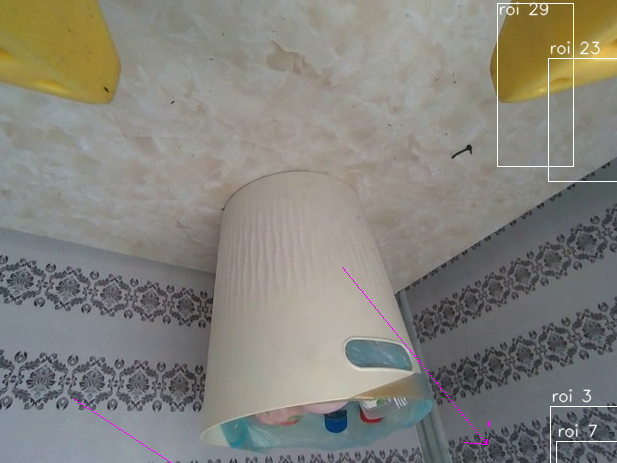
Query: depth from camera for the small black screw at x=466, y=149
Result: 51.9 centimetres
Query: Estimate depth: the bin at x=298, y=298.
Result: 39.0 centimetres
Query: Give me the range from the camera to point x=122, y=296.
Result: 60.0 centimetres
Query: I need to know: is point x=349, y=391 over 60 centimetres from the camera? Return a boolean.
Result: false
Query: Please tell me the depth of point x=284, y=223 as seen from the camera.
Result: 45.6 centimetres
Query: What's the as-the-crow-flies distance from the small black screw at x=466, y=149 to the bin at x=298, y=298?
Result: 31.7 centimetres
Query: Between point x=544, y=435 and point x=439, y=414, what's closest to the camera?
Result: point x=544, y=435
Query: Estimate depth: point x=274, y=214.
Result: 47.0 centimetres
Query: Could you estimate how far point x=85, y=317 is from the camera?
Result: 55.5 centimetres
